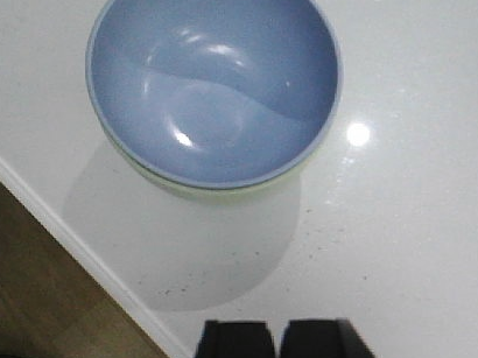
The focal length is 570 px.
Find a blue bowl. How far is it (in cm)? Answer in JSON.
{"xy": [213, 67], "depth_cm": 36.2}
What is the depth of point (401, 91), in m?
0.397
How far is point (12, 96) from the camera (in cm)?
37.5
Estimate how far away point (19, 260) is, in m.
1.070
